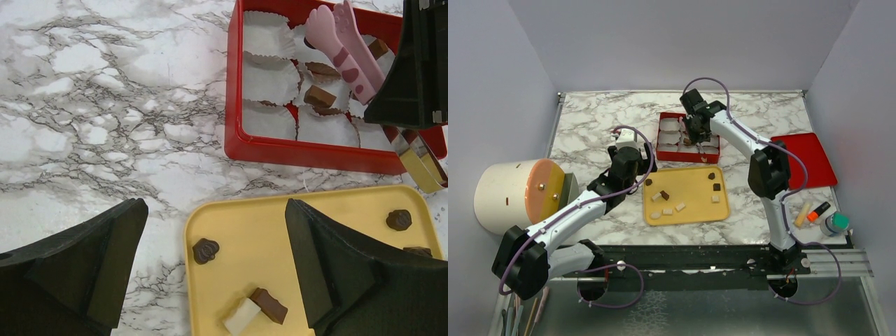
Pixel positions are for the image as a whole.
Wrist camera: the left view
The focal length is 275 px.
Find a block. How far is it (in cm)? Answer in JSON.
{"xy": [269, 305], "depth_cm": 26.3}
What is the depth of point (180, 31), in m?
0.35
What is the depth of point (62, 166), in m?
0.28
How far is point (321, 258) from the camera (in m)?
0.10
